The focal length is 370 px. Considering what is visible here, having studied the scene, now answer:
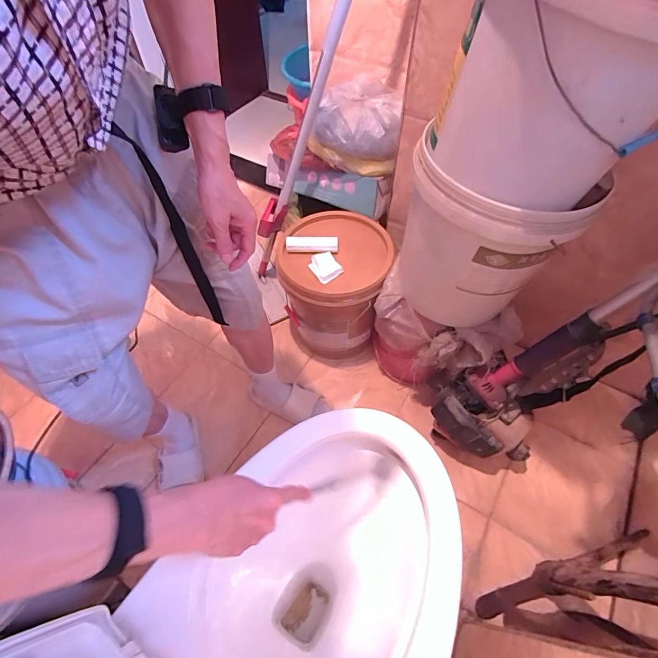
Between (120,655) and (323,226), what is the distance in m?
0.902

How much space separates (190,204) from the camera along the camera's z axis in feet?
1.805

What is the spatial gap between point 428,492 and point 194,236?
1.689 feet

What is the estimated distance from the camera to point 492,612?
0.792m

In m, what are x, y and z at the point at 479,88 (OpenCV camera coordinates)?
(0.193, -0.309, 0.482)

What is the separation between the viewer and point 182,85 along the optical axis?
16.59 inches

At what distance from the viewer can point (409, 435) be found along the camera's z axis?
599 millimetres

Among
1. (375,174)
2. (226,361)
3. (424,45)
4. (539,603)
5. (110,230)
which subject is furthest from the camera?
(226,361)

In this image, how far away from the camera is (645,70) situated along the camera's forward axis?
1.320 feet

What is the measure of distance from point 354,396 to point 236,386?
1.182 ft

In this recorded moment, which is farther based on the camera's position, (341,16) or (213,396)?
(213,396)

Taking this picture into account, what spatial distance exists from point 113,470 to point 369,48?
51.90 inches

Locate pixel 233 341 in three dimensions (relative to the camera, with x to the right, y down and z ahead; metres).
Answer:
(-0.217, 0.028, 0.851)

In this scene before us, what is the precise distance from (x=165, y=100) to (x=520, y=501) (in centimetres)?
109.8

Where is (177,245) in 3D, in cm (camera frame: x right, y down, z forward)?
(-22.7, -12.5, 56.3)

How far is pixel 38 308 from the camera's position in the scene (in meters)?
0.464

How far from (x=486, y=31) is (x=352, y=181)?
672 mm

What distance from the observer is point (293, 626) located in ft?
2.269

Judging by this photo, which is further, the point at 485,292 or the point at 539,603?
the point at 539,603

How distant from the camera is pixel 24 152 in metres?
0.248

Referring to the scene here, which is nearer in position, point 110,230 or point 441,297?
point 110,230

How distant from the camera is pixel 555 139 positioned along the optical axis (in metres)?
0.447

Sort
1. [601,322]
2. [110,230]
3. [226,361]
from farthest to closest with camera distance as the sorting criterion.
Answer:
1. [226,361]
2. [601,322]
3. [110,230]
